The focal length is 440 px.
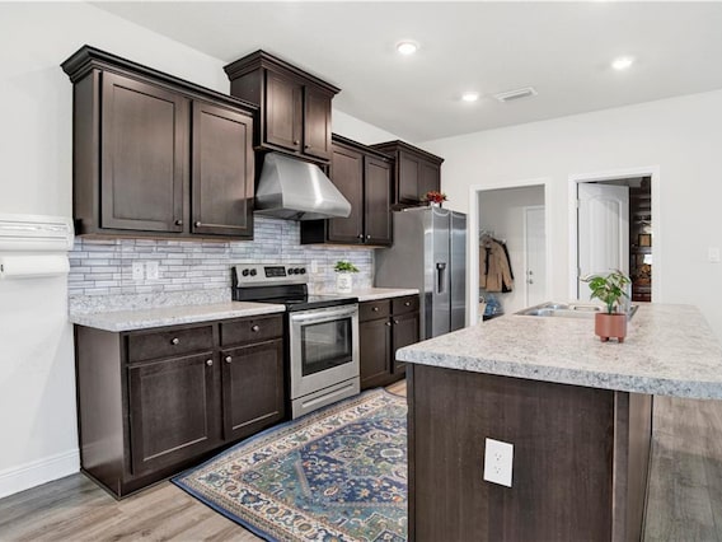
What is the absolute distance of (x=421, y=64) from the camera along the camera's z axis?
10.7 feet

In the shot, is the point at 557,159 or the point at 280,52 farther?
the point at 557,159

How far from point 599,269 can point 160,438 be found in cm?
436

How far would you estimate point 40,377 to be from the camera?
7.77 ft

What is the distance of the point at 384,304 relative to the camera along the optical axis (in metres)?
3.88

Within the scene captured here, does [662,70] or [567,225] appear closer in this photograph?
[662,70]

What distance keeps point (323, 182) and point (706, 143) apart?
3.32 metres

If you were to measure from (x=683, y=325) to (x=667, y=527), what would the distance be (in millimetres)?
867

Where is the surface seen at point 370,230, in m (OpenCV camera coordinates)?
(0.09, -0.38, 4.26)

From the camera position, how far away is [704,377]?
0.99 metres

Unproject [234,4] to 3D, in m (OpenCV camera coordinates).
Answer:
(-0.72, -1.51, 2.54)

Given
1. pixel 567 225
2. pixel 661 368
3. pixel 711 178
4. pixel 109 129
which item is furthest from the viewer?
pixel 567 225

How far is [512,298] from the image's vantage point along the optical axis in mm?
7019

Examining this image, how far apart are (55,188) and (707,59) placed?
4.35 m

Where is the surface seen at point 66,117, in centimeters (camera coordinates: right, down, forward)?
(-160, -84, 248)

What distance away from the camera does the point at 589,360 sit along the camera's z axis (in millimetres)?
1169

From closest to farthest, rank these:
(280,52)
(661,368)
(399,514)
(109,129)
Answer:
(661,368)
(399,514)
(109,129)
(280,52)

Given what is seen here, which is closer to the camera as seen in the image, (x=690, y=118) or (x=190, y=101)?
(x=190, y=101)

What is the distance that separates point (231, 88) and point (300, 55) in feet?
1.89

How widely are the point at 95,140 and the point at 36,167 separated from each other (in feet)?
1.20

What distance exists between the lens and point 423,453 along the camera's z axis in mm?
1397

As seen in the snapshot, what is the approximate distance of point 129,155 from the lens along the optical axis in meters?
2.41

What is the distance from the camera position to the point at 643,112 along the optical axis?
402 cm
